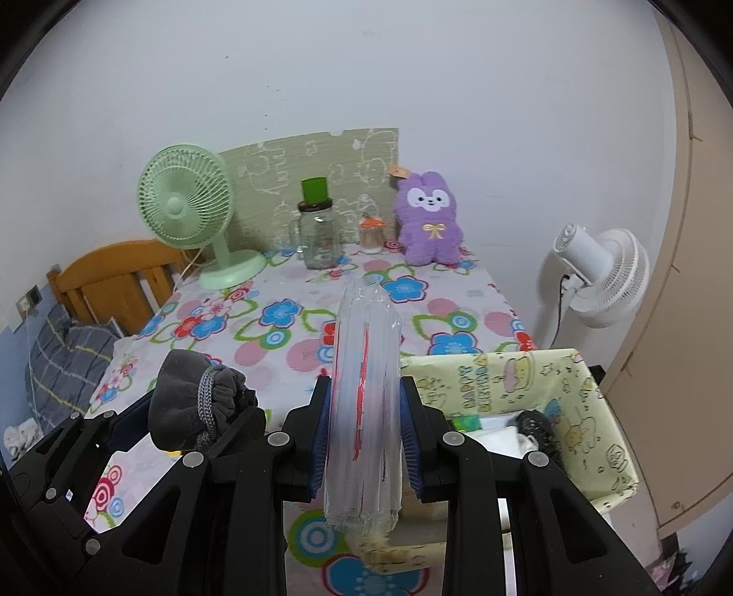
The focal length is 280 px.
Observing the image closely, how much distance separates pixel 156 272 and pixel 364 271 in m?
0.650

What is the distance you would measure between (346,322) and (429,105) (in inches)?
24.61

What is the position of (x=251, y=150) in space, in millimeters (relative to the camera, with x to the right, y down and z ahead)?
(-268, -390, 550)

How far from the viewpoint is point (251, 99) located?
1.555 feet

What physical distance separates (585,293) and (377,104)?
2.238 ft

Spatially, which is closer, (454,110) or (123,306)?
(454,110)

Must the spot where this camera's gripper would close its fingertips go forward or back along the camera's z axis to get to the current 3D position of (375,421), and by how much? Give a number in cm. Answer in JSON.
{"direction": "back", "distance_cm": 3.6}

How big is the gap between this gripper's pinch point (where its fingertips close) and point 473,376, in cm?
13.4

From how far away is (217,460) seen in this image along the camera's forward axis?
0.068 m

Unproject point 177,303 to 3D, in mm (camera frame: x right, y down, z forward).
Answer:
(-407, -24, 522)

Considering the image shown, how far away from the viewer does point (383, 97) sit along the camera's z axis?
1.601 ft

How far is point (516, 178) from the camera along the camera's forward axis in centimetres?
58.3

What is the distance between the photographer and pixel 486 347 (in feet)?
1.187

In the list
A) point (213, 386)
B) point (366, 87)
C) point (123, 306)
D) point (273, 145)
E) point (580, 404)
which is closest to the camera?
point (213, 386)

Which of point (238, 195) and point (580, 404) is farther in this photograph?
point (238, 195)

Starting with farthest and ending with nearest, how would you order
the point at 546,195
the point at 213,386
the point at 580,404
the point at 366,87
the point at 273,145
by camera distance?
the point at 546,195 > the point at 273,145 > the point at 366,87 > the point at 580,404 > the point at 213,386

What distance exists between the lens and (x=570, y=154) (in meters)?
0.520

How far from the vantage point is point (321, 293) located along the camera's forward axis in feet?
1.654

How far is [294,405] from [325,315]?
0.174 metres

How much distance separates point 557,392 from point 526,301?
67.2cm

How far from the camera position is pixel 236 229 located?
0.668 m

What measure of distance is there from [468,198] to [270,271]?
506 millimetres

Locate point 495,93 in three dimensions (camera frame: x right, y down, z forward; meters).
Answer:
(0.308, -0.519, 0.458)

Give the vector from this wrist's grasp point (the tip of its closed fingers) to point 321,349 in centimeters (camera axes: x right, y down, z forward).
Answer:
(-6.0, 1.1, 25.7)

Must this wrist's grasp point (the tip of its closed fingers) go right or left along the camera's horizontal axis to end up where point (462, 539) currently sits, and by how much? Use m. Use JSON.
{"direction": "right", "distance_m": 0.019}

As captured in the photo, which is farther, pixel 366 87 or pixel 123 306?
pixel 123 306

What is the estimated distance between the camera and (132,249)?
2.077ft
